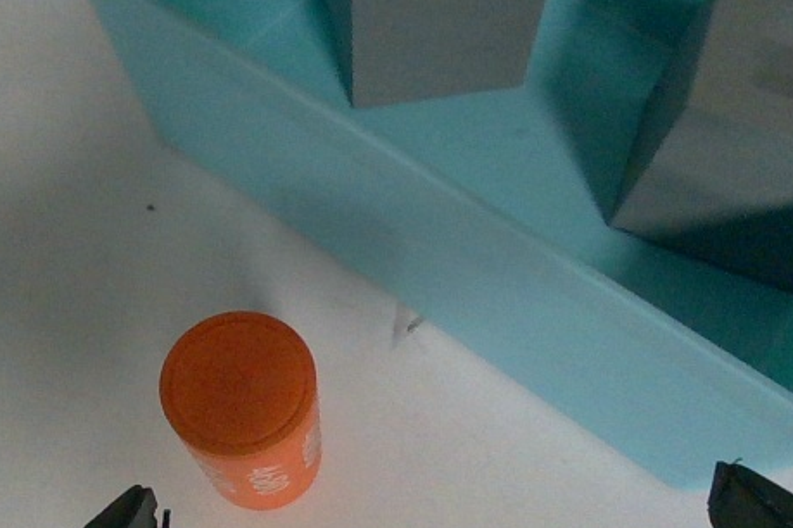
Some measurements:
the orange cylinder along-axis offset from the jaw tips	0.091 m.
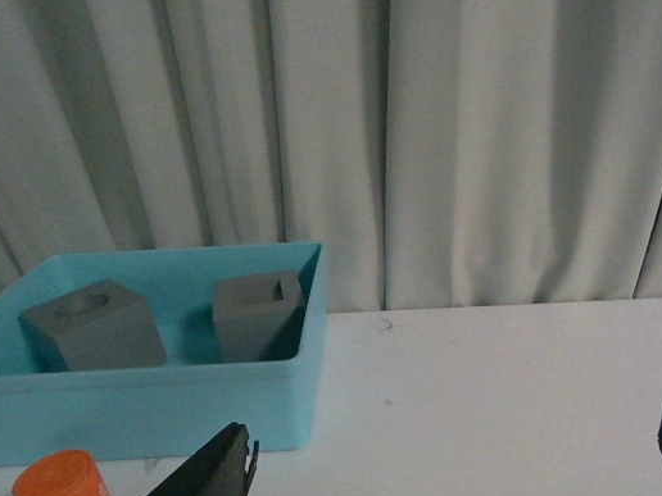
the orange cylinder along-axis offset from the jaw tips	0.142 m.
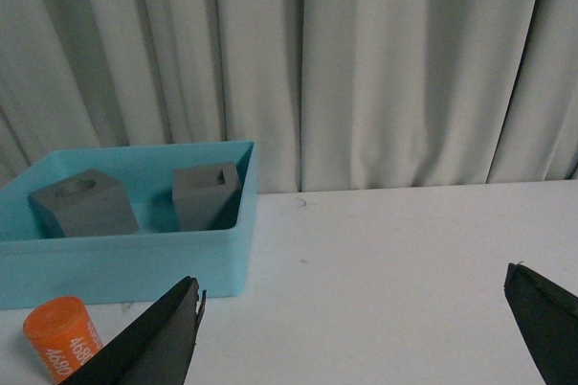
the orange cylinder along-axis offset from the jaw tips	0.141 m.
